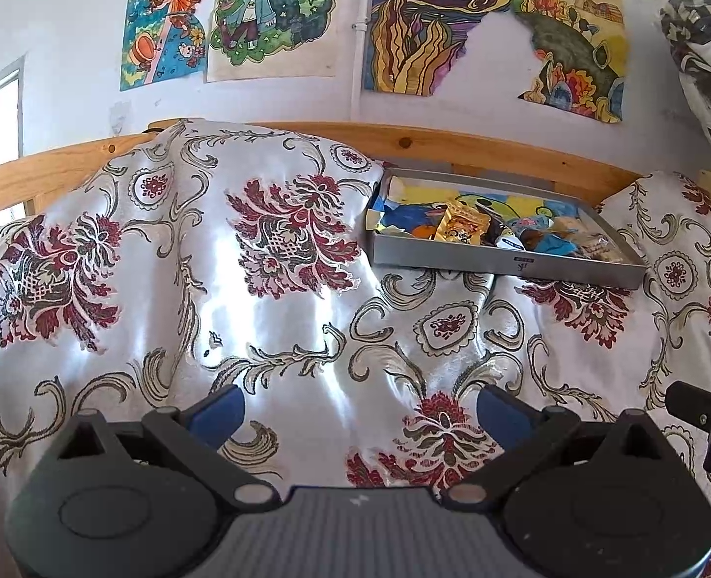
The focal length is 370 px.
How far does the spot at pixel <90, 292> lie from the point of view of this shot? [cm]
=> Approx. 25.8cm.
How far is the spot at pixel <438, 404> from me, looking through this camera? [cm]
=> Approx. 28.3cm.
Estimate how far from the lens the spot at pixel <250, 149> is. [cm]
=> Approx. 43.4cm.
In this image, is the spot at pixel <584, 258> over 54cm away from the camera? (Y/N)
=> N.
